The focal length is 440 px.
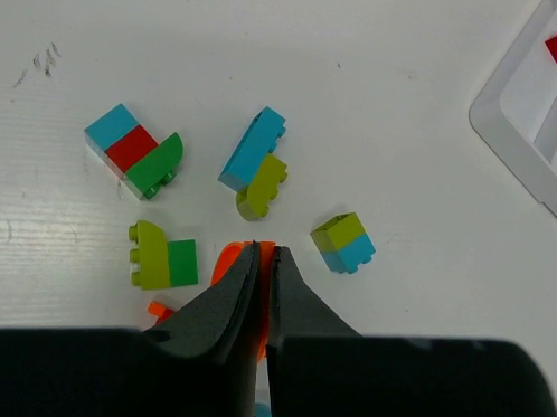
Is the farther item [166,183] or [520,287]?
[520,287]

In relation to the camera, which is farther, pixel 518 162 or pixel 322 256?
pixel 518 162

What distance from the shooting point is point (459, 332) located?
1.384 feet

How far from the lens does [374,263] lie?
39.6cm

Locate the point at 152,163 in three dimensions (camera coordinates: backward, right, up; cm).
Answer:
(-30.6, -8.8, 3.1)

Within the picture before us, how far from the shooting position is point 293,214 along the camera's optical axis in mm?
373

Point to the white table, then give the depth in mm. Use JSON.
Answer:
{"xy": [397, 31], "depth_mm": 438}

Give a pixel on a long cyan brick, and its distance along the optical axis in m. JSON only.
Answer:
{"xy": [253, 144], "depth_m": 0.335}

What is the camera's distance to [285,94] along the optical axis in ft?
1.260

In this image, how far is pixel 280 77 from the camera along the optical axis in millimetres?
384

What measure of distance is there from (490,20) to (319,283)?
366 millimetres

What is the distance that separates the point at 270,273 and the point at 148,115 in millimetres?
256

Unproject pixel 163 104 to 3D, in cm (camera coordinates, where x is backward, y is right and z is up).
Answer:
(-34.4, -9.0, 8.2)

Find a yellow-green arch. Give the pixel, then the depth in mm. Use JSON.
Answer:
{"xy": [263, 185], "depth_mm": 334}

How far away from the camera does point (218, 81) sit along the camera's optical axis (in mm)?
363

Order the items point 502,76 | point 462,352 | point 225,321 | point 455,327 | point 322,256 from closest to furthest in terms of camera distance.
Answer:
point 462,352 → point 225,321 → point 322,256 → point 455,327 → point 502,76

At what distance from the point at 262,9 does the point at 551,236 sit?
0.396 meters

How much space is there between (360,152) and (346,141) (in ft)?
0.058

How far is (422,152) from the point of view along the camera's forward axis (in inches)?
16.98

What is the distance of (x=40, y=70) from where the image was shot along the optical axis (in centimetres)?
31.5
